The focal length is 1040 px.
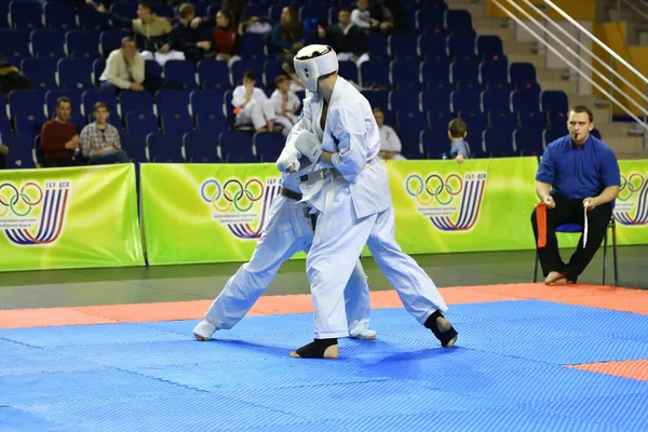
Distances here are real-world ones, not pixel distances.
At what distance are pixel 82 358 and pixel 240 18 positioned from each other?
10621 mm

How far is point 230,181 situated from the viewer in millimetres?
11094

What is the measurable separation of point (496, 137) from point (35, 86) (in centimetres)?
660

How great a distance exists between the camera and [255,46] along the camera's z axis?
1561 cm

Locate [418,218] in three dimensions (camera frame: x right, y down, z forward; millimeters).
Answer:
(1088, 31, 12000)

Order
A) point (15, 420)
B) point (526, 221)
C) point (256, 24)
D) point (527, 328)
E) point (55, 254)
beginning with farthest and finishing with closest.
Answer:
point (256, 24), point (526, 221), point (55, 254), point (527, 328), point (15, 420)

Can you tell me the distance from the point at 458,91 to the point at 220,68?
145 inches

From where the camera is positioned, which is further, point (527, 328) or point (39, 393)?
point (527, 328)

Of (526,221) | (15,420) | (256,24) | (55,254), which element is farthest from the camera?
(256,24)

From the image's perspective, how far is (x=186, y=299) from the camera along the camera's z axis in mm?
8484

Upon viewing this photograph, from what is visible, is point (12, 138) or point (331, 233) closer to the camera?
point (331, 233)

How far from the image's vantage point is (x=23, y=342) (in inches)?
252

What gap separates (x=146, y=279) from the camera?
9.74 m

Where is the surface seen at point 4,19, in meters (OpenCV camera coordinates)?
(-4.49, -2.76, 14.68)

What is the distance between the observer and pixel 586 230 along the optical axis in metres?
9.45

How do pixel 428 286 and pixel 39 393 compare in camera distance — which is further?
pixel 428 286

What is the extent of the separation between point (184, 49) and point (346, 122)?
9645mm

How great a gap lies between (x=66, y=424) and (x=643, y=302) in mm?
5357

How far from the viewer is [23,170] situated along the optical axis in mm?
10133

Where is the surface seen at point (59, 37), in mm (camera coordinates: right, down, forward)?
(-3602, -2438, 14219)

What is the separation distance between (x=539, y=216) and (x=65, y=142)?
577 cm

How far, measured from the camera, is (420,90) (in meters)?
16.0

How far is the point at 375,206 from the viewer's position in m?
6.04
